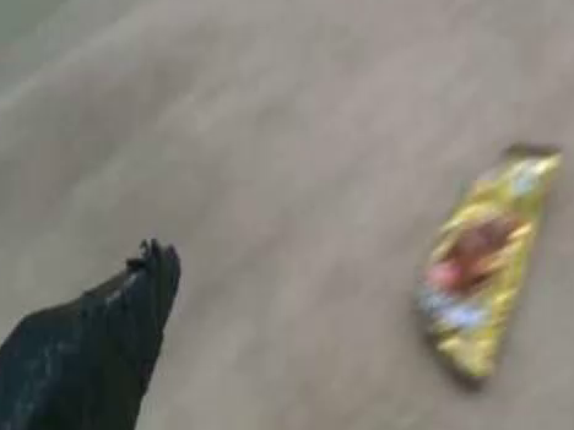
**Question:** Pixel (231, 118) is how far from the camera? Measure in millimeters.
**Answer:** 602mm

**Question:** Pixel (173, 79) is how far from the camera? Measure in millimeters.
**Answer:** 640mm

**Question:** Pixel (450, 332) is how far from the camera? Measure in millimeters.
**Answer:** 429mm

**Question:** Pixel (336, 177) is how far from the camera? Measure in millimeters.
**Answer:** 550mm

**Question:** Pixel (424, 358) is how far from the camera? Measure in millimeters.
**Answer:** 435mm

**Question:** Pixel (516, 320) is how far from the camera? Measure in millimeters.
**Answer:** 449mm

